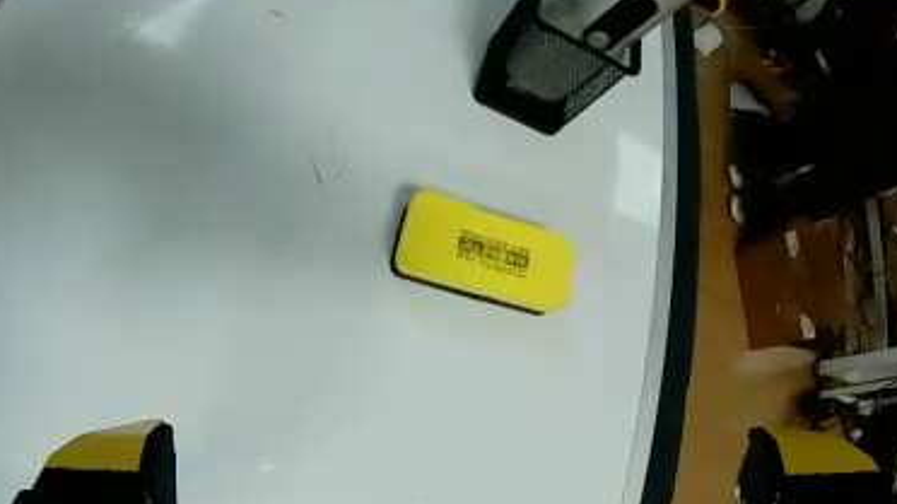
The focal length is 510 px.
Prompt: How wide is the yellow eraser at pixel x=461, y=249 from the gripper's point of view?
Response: Something like 52 millimeters.

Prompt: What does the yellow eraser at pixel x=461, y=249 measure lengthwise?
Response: That's around 111 millimeters.

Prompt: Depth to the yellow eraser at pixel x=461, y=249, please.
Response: About 295 millimeters from the camera.

